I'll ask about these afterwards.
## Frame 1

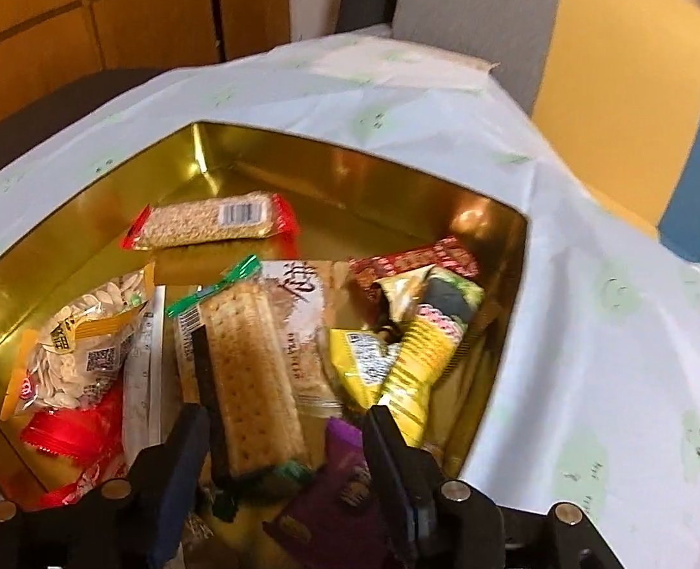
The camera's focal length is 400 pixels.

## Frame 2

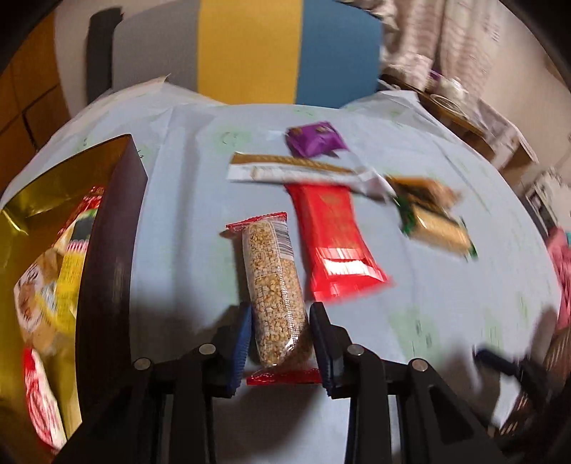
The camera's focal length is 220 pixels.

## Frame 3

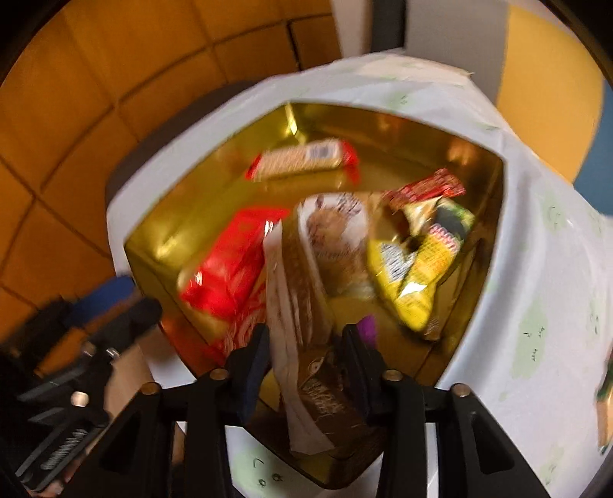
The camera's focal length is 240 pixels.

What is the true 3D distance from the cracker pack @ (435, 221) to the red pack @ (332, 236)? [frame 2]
~128 mm
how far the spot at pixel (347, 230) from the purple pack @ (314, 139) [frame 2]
It comes to 121 mm.
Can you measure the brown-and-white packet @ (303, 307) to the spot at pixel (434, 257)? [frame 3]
Roughly 86 mm.
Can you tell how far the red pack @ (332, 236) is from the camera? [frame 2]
Roughly 156 mm from the viewpoint.
